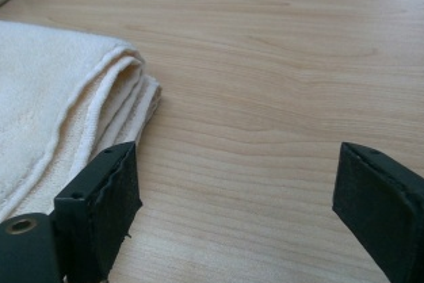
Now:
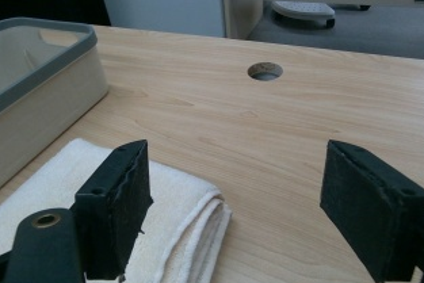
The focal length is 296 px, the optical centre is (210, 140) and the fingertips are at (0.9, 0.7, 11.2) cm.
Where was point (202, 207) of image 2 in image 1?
[107, 63]
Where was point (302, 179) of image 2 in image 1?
[247, 51]
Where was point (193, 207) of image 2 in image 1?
[96, 63]
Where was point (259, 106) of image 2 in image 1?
out of view
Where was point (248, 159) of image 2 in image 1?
[183, 39]
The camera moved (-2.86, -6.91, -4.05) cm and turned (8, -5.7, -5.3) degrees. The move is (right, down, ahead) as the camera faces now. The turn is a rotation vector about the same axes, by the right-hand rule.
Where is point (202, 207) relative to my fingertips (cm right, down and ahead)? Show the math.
In image 1: (107, 63)
Lens distortion: small
Corrected for the turn = (107, 63) rotated by (-8, 5.7, 5.3) degrees = (147, 100)
Shift in y = 100 - 207 = -107 px
Pixels from centre = 100 - 140 = -40 px
Depth = (focal length × move down - pixels from centre × move ahead) / shift = (296 × (-6.91) - (-40) × (-4.05)) / (-107) = (-2045.36 - 162) / (-107) = -2207.36 / (-107) = 20.6 cm
Right of the camera = (x - centre x) × depth / focal length = (202 - 210) × 20.6 / 296 = -0.6 cm
Down from the camera = (y - centre y) × depth / focal length = (207 - 140) × 20.6 / 296 = 4.7 cm
Offset = (right, down, depth) - fingertips = (-0.6, 4.7, 20.6) - (0.9, 0.7, 11.2) = (-1.5, 4.0, 9.4) cm
Would closing now pinch that exact spot? no
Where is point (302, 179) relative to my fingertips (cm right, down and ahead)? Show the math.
In image 1: (247, 51)
Lens distortion: small
Corrected for the turn = (247, 51) rotated by (-8, 5.7, 5.3) degrees = (282, 98)
Shift in y = 98 - 179 = -81 px
Pixels from centre = 98 - 140 = -42 px
Depth = (focal length × move down - pixels from centre × move ahead) / shift = (296 × (-6.91) - (-42) × (-4.05)) / (-81) = (-2045.36 - 170.1) / (-81) = -2215.46 / (-81) = 27.4 cm
Right of the camera = (x - centre x) × depth / focal length = (302 - 210) × 27.4 / 296 = 8.5 cm
Down from the camera = (y - centre y) × depth / focal length = (179 - 140) × 27.4 / 296 = 3.6 cm
Offset = (right, down, depth) - fingertips = (8.5, 3.6, 27.4) - (0.9, 0.7, 11.2) = (7.6, 2.9, 16.2) cm
Would closing now pinch that exact spot? no
